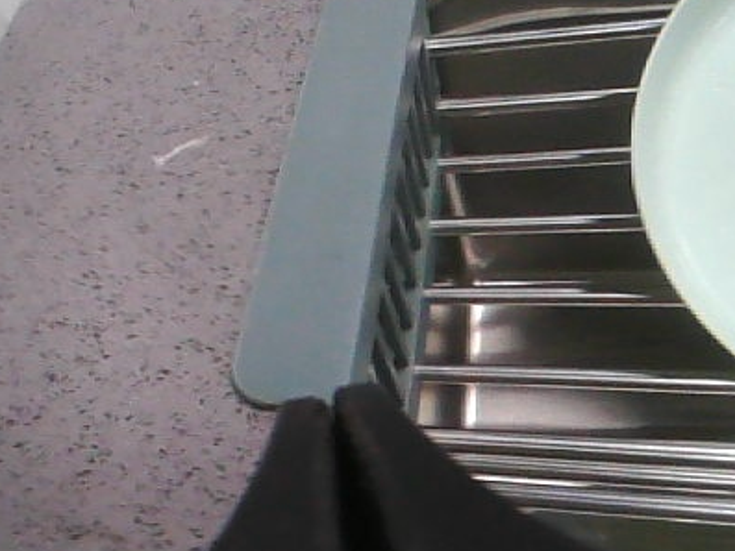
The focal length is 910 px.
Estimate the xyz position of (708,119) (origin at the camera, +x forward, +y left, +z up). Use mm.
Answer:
(306, -107, 50)

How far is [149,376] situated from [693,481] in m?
0.17

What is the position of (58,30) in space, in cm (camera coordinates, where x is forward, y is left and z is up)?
(42.2, 14.6, 11.6)

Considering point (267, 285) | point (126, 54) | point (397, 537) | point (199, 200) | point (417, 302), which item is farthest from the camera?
point (126, 54)

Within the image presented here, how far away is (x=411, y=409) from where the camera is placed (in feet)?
0.93

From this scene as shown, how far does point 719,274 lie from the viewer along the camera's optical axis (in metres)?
0.28

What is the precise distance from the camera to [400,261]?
28.2cm

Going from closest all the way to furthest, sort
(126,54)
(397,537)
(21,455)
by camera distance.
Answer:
(397,537) < (21,455) < (126,54)

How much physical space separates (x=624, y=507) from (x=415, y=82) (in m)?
0.15

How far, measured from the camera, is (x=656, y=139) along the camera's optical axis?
30.1 centimetres

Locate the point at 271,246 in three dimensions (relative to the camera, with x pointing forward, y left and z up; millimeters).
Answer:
(252, 27, 8)

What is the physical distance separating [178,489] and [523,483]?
0.348 ft

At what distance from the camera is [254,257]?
0.999 feet

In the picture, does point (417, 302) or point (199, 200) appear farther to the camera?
point (199, 200)

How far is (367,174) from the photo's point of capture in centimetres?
26.7

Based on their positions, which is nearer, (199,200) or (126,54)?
(199,200)

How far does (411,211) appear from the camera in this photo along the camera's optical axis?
0.974ft

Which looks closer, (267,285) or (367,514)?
(367,514)

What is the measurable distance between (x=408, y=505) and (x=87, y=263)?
25.7 centimetres

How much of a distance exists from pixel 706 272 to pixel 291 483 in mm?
218

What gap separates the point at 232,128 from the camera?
352 mm

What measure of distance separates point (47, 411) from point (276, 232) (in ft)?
0.31

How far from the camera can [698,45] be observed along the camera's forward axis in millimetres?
310
